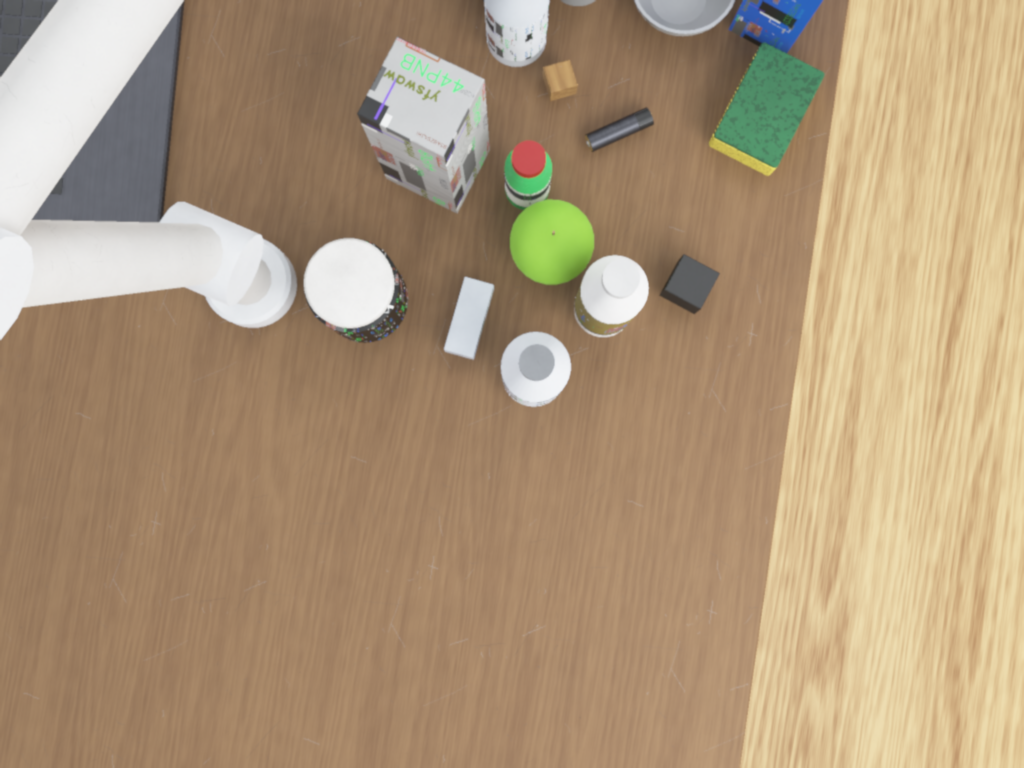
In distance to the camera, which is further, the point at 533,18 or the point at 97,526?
the point at 97,526

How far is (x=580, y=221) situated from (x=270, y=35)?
0.36 metres

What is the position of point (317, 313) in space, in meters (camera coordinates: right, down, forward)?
(-0.167, -0.060, 0.928)

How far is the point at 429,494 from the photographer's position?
3.369 ft

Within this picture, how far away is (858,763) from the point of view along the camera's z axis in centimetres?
193.6

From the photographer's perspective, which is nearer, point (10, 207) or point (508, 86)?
point (10, 207)

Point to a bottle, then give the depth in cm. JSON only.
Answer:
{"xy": [527, 174], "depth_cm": 93.6}

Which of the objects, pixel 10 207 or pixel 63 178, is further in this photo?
pixel 63 178

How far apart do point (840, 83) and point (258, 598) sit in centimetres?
151.7

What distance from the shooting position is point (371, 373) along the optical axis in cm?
103.4

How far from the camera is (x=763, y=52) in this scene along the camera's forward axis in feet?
3.35

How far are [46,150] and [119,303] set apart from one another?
53.0 cm

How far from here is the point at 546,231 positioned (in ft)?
3.18

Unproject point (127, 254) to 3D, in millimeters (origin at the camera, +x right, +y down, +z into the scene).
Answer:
(-241, -81, 678)

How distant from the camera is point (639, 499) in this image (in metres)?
1.03

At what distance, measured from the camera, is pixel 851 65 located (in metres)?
2.02

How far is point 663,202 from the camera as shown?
1.04 meters

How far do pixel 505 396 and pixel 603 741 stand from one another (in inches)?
13.22
